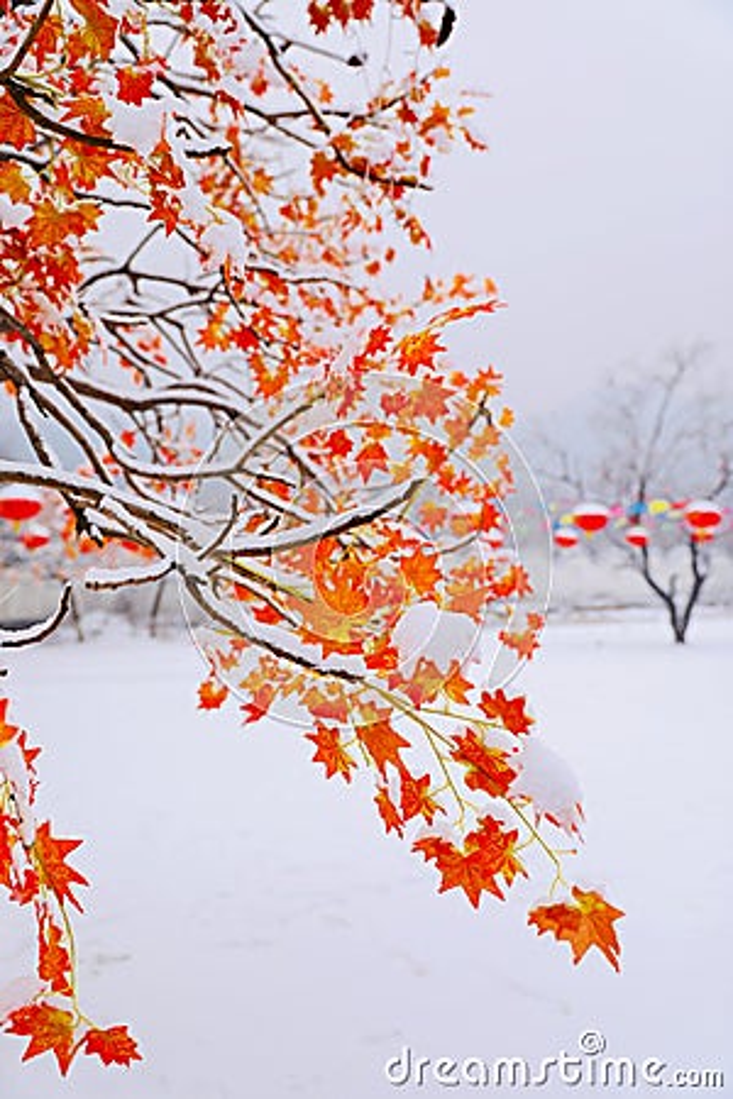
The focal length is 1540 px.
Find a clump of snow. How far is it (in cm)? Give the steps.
Position in the image: (548, 785)
Edge pixels: (524, 743), (577, 829)
Apparent span = sqrt((577 - 524)^2 + (829 - 743)^2) = 101 px
Real span ≈ 7.5 cm
Depth = focal length * real span / apparent span = 1540 * 7.5 / 101 = 114.4 cm
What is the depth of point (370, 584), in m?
1.20
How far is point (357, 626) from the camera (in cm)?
116.9
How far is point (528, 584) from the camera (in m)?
1.17
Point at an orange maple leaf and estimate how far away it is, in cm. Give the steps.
Position in the image: (475, 860)
Edge pixels: (426, 860), (516, 858)
Apparent span = sqrt((516 - 426)^2 + (860 - 858)^2) = 90 px
Real span ≈ 7.0 cm
Depth = focal length * real span / apparent span = 1540 * 7.0 / 90 = 119.8 cm
